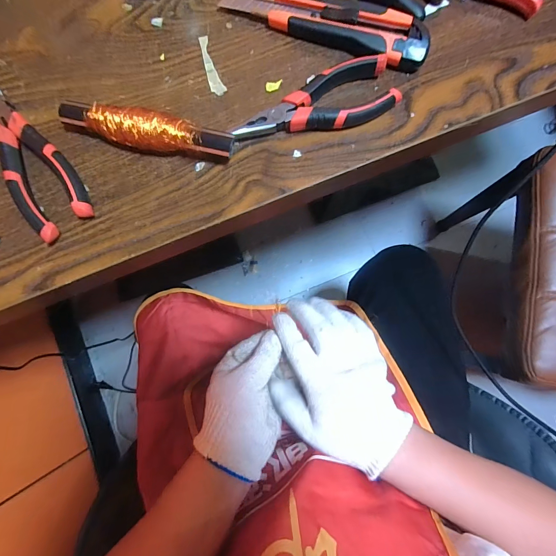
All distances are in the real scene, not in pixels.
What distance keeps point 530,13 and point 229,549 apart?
54.8 centimetres

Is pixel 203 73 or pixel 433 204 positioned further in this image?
pixel 433 204

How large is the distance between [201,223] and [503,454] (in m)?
0.53

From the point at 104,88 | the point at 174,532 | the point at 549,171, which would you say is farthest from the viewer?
the point at 549,171

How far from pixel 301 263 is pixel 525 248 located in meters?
0.56

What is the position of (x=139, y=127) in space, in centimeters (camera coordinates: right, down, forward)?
(-11.4, -12.4, 26.3)

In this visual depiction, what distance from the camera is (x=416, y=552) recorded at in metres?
0.25

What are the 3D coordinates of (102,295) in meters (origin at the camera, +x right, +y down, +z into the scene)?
(-0.586, 0.058, 1.056)

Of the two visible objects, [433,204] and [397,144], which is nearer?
[397,144]

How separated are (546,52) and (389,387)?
0.34 meters

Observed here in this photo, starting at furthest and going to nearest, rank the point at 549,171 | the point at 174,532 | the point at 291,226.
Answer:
the point at 291,226 > the point at 549,171 > the point at 174,532

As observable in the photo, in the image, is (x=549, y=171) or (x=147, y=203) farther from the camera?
(x=549, y=171)

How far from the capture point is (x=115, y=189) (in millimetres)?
285

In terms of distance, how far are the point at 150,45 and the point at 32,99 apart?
0.396ft

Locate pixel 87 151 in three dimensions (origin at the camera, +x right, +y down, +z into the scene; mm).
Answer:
(-173, -114, 288)

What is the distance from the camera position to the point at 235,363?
13.44 inches

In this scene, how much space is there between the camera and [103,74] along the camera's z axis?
29.7cm

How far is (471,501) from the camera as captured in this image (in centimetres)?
29.8

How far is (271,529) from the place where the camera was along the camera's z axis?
0.876 ft

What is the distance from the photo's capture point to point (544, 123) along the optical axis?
1.07 metres

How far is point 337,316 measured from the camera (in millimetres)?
349

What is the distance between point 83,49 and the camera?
0.987ft

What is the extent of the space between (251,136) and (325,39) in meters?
0.11
